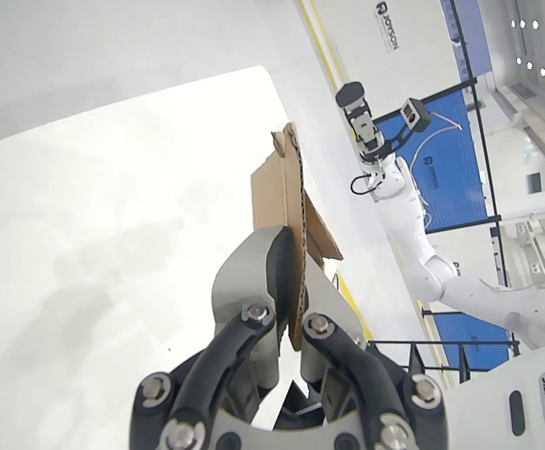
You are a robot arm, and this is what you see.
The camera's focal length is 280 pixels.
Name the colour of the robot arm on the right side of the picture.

The robot arm is mostly white.

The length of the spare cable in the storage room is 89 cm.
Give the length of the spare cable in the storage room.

The spare cable is 89 cm long.

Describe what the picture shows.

A gripper holds a piece of brown cardboard at the edge of a white surface, with a white robot arm and blue and white panels in the background.

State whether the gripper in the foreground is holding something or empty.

Holding something

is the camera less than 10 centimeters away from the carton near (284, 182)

no

